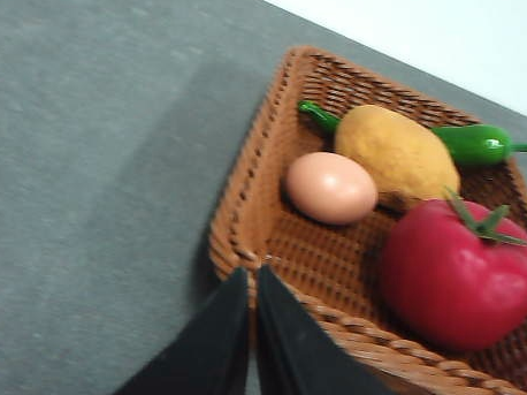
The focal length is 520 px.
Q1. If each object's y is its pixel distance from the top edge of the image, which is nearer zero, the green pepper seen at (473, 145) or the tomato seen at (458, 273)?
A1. the green pepper

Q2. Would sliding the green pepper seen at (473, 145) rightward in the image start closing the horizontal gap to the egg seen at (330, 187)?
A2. no

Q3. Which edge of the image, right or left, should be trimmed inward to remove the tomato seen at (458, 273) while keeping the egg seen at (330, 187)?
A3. right

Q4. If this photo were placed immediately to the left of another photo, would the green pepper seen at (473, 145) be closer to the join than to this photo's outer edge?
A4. yes

